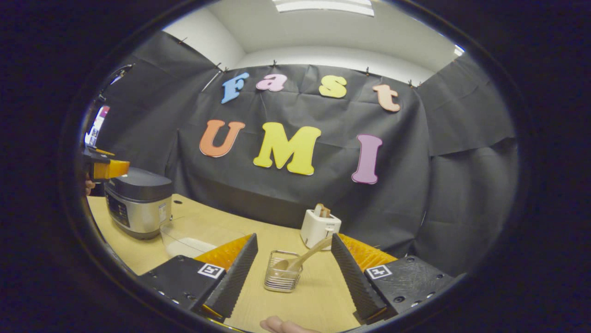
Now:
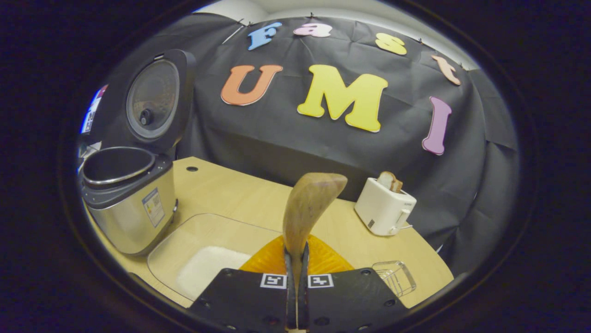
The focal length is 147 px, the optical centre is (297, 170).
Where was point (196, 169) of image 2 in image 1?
[181, 202]
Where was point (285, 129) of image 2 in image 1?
[244, 176]
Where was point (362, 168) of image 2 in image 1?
[301, 203]
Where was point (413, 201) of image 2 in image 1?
[337, 222]
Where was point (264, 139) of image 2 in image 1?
[230, 184]
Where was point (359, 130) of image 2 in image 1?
[297, 175]
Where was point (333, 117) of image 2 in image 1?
[278, 167]
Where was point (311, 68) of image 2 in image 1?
[264, 126]
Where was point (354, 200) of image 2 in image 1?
[300, 228]
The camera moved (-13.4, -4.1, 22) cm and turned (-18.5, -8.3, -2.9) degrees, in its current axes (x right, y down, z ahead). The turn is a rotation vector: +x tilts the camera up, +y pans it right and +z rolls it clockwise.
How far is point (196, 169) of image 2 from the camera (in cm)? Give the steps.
In image 1: (181, 202)
Lens distortion: too large to triangulate
Depth by eye ≈ 60.4 cm
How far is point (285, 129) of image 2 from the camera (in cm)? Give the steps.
In image 1: (244, 176)
Lens distortion: too large to triangulate
Depth by eye ≈ 62.3 cm
